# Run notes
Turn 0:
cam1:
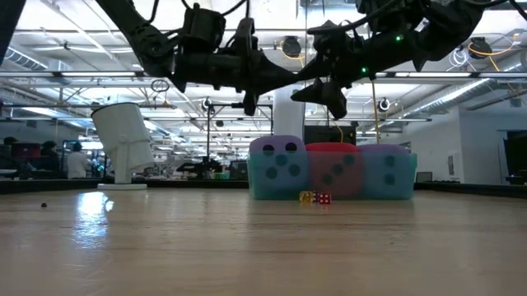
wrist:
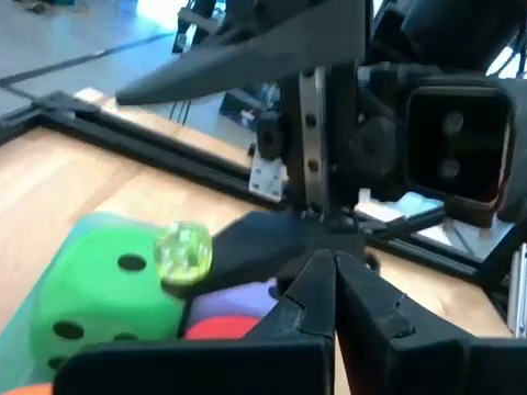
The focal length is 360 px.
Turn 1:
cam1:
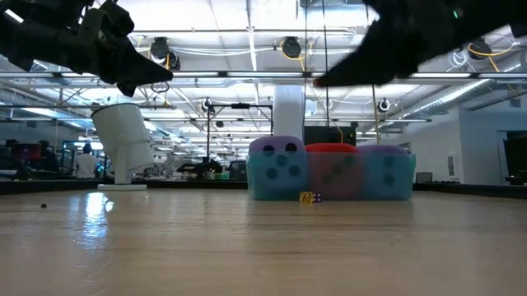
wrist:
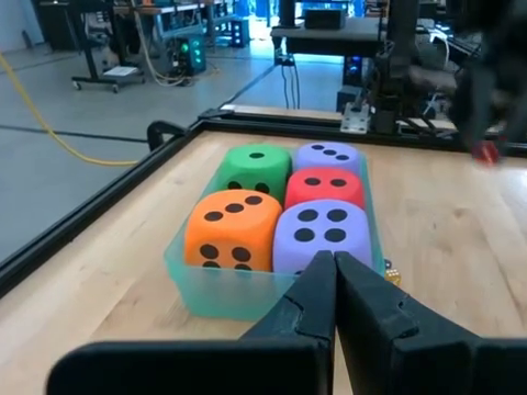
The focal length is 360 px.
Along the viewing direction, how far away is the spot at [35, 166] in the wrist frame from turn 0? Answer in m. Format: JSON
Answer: {"value_m": 0.419}
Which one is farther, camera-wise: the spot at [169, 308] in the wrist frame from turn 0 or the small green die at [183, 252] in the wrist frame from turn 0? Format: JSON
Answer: {"value": "spot at [169, 308] in the wrist frame from turn 0"}
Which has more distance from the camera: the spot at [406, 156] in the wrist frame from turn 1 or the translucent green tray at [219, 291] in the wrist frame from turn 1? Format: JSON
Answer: {"value": "spot at [406, 156] in the wrist frame from turn 1"}
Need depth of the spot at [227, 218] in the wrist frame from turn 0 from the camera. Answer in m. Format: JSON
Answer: {"value_m": 0.476}
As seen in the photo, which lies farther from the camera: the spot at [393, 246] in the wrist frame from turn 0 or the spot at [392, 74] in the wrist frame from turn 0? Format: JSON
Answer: {"value": "spot at [393, 246] in the wrist frame from turn 0"}
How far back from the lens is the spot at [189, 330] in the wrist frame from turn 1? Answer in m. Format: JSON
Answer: {"value_m": 0.322}
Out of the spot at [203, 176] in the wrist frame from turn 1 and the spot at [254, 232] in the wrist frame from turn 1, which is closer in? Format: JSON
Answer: {"value": "spot at [254, 232] in the wrist frame from turn 1"}
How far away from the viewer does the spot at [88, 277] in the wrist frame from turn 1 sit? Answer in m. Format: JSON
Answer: {"value_m": 0.387}
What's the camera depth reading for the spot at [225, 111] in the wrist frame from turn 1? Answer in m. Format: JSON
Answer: {"value_m": 0.789}
